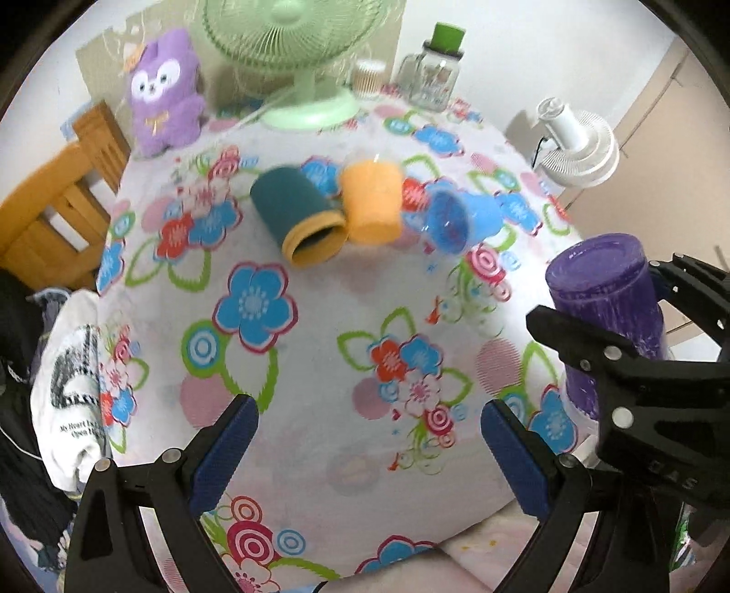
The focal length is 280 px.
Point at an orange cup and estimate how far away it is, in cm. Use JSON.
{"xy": [371, 182], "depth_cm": 25.0}
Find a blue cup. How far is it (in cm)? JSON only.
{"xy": [457, 233], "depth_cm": 29.9}
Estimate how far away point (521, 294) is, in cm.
30.0
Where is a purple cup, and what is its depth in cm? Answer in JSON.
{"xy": [599, 281], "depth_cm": 8.0}
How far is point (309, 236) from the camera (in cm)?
28.6
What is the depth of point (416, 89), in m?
0.381
